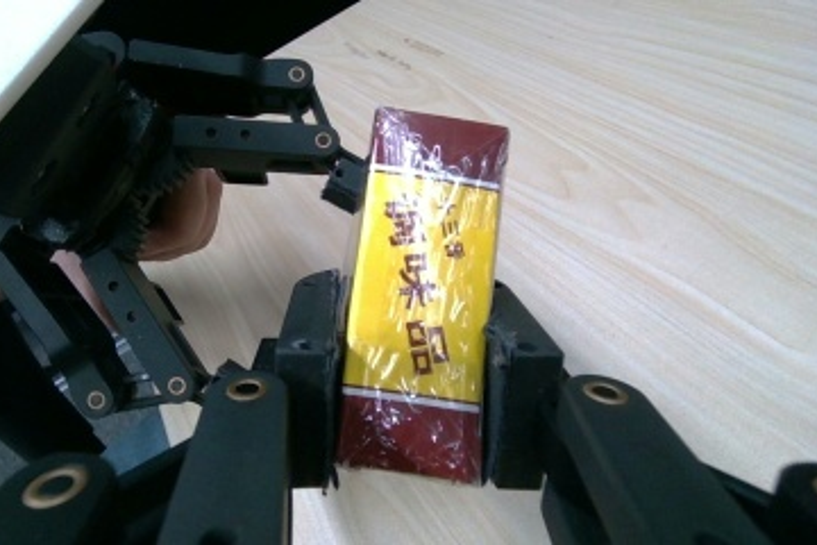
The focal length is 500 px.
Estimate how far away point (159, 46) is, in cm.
14.8
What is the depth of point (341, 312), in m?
0.090
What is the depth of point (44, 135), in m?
0.122
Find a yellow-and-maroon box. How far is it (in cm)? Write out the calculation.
Position in the image: (423, 282)
Edges: (406, 470), (435, 117)
Apparent size = sqrt((435 - 406)^2 + (470 - 117)^2) = 354 px
True size ≈ 6.2 cm
Depth = focal length * true size / apparent size = 500 * 6.2 / 354 = 8.8 cm
